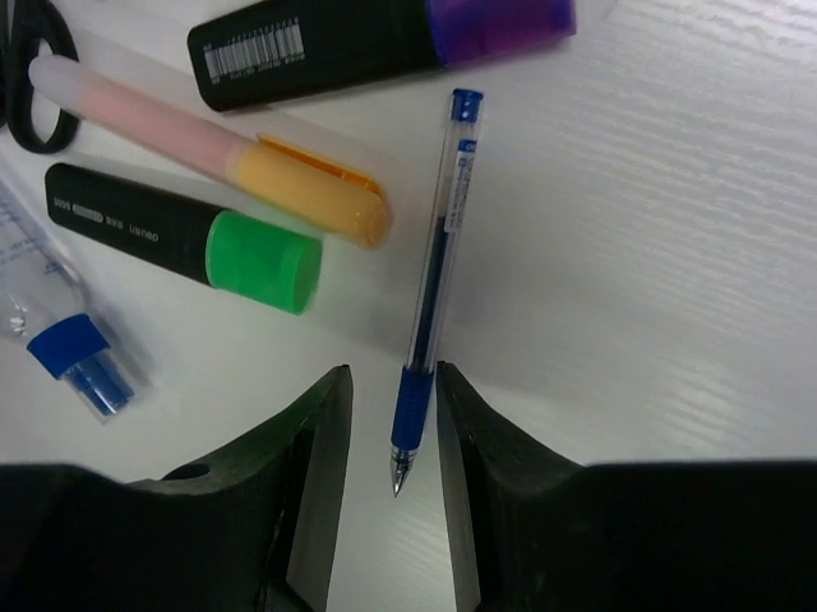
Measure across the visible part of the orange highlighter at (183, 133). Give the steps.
Actual size ≈ 12.4 cm
Edge pixels: (30, 69), (391, 221)
Size in the image = √((391 - 30)² + (221 - 69)²) = 392 px
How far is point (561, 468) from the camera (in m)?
0.073
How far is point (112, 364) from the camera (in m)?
0.197
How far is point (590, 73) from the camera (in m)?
0.125
